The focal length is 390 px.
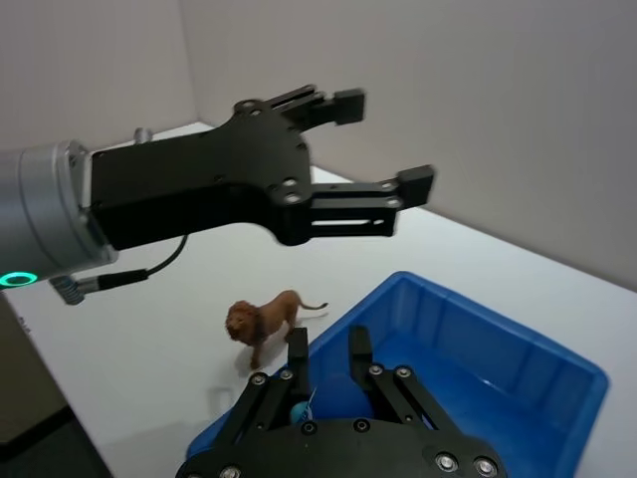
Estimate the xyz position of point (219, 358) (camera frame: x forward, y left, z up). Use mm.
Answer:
(381, 94, -115)

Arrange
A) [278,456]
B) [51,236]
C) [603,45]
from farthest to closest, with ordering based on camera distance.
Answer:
1. [603,45]
2. [51,236]
3. [278,456]

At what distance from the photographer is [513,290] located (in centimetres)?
45.7

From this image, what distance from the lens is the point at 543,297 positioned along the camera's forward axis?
447 mm

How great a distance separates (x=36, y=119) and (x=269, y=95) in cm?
42.7

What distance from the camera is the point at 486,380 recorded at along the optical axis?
0.35 meters

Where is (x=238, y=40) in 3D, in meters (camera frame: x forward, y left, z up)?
(0.760, 0.153, 0.389)

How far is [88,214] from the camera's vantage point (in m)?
0.15

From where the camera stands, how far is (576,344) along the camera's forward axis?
15.47 inches

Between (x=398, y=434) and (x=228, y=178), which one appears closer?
(x=398, y=434)

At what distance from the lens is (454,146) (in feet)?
1.79

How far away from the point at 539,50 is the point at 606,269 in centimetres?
27.1

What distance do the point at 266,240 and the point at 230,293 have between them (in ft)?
0.36

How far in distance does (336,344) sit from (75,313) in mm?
306

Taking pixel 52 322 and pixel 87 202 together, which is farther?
pixel 52 322

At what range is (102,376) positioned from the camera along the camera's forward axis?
361 millimetres

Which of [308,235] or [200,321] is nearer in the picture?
[308,235]

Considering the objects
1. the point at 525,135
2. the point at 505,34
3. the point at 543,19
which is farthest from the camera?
the point at 525,135

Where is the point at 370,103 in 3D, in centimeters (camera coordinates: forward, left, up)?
(61.0, -8.4, 21.3)

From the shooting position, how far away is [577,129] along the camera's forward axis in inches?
17.07

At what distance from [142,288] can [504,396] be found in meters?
0.40

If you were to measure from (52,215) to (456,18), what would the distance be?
0.50m

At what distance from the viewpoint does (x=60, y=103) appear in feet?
2.38
